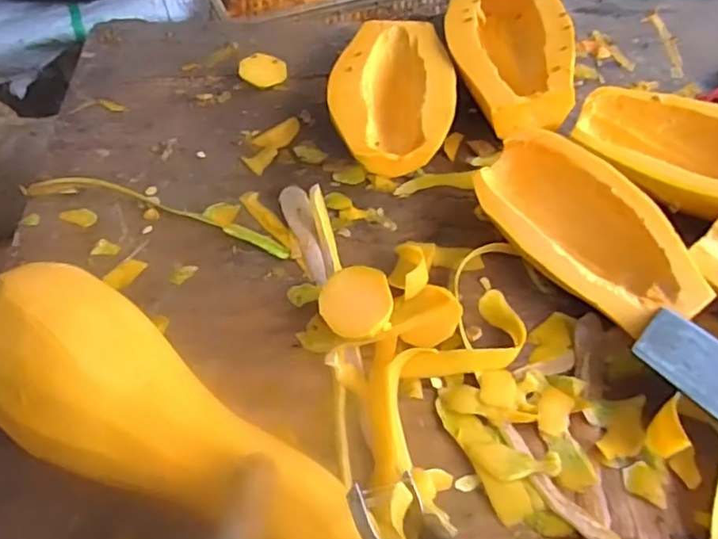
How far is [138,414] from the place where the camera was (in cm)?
41.7

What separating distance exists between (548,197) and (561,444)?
25.6cm

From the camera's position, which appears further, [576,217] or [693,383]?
[576,217]

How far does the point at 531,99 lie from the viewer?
0.668 m

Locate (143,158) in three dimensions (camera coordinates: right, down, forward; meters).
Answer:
(-0.258, -0.132, 0.700)

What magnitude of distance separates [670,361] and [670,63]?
500mm

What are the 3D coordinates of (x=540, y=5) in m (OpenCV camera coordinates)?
(0.230, -0.337, 0.760)

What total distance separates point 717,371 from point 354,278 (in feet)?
1.074

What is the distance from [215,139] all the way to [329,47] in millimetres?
238

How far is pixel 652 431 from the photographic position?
51.7 cm

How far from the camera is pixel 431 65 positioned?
72.0cm

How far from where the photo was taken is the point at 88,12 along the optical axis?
3.510 feet

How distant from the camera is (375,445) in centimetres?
50.5

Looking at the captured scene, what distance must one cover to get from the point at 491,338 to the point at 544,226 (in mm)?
144

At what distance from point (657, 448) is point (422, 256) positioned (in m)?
0.265

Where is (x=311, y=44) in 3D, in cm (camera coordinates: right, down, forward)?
(-7.0, -32.2, 84.7)

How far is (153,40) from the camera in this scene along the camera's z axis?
0.830 m

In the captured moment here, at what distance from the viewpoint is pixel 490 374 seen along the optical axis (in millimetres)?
543

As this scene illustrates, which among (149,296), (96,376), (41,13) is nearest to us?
(96,376)

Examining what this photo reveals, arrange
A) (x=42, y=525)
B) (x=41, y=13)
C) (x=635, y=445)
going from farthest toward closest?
(x=41, y=13) > (x=635, y=445) > (x=42, y=525)

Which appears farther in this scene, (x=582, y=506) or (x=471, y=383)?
(x=471, y=383)

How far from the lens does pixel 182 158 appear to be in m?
0.704

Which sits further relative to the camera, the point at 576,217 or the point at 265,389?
the point at 576,217
